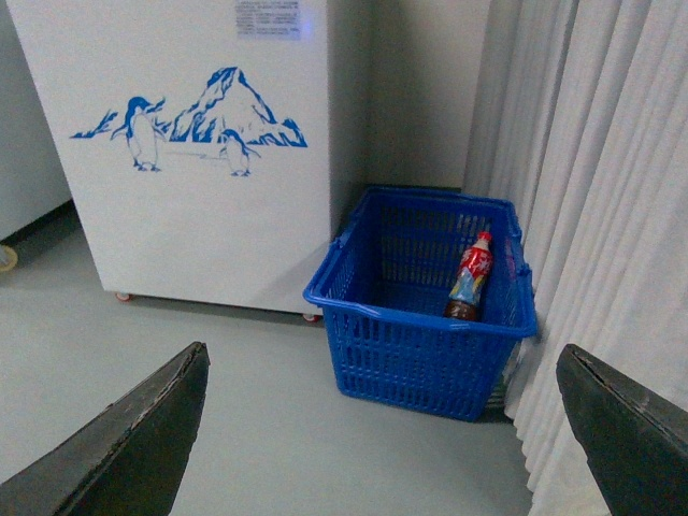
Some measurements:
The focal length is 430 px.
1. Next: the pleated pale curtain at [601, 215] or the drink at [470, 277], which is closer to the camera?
The pleated pale curtain
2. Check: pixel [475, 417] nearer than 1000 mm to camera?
Yes
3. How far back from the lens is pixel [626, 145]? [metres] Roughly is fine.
0.39 m
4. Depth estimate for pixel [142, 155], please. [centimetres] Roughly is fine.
75 cm
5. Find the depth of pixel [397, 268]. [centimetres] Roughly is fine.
99 cm
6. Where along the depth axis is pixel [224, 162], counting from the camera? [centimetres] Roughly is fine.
73 cm
